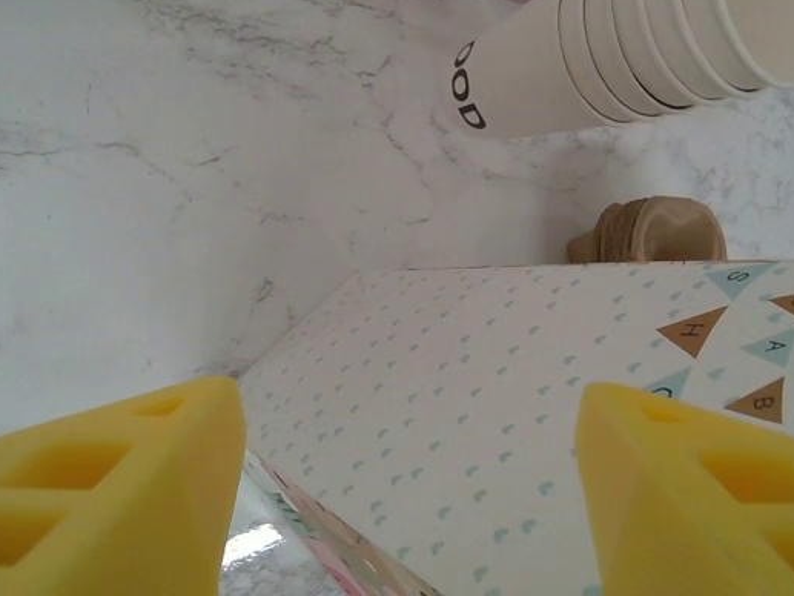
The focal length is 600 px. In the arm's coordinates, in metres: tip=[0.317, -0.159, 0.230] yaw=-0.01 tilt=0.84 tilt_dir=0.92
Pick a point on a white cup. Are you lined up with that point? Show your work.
White cup: pixel (601, 31)
Spot straight below the gripper: (150, 338)
Gap right in the picture: about 0.155 m
Gap up in the picture: about 0.139 m
Picture right, in the arm's axes = (cos(yaw), sin(yaw)) = (cos(-0.01), sin(-0.01)) = (1.000, -0.010)
Picture up, in the arm's axes = (-sin(yaw), cos(yaw)) = (0.010, 1.000)
Move = gap right * picture right + gap up * picture up = 0.155 * (1.000, -0.010) + 0.139 * (0.010, 1.000) = (0.156, 0.137) m
Target = tip + move = (0.317, -0.159) + (0.156, 0.137) = (0.473, -0.022) m
Distance to move = sqrt(0.156^2 + 0.137^2) = 0.208 m
Lined up (within 0.02 m)? 0.208 >= 0.02, so no
